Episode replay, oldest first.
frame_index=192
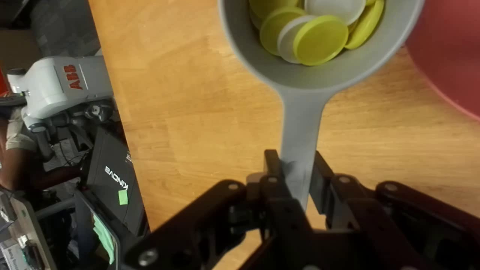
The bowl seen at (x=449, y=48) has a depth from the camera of 181 millimetres.
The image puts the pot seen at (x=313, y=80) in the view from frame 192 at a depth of 134 millimetres.
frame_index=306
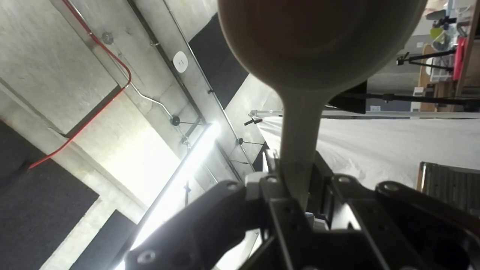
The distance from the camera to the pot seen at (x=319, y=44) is 143 millimetres.
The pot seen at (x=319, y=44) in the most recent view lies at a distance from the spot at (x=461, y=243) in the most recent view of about 104 millimetres.
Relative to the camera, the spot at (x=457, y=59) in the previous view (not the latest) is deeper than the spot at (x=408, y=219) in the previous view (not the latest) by 70 millimetres.
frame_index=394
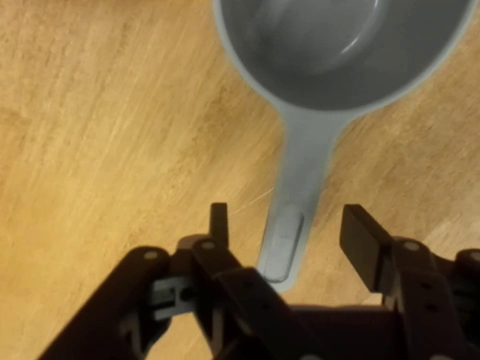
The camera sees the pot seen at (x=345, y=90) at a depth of 162 millimetres.
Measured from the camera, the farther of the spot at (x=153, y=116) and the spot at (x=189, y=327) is the spot at (x=189, y=327).
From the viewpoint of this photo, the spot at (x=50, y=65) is 180 millimetres away.
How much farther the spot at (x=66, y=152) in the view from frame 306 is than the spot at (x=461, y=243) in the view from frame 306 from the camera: 2292 millimetres.
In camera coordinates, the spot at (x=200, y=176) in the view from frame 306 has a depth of 4201 millimetres.
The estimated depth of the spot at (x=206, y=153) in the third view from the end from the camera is 405 millimetres.
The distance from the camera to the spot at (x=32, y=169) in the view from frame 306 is 2140 millimetres.
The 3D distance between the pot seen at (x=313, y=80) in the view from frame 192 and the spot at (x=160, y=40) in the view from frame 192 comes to 332 millimetres.
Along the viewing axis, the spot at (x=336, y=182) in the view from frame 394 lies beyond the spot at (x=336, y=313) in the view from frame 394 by 113 millimetres.
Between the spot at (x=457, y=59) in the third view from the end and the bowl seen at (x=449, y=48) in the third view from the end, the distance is 8 millimetres.
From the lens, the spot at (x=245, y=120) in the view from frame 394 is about 194 millimetres away.
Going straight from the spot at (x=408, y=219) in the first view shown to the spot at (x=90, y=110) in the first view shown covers 1967 millimetres.
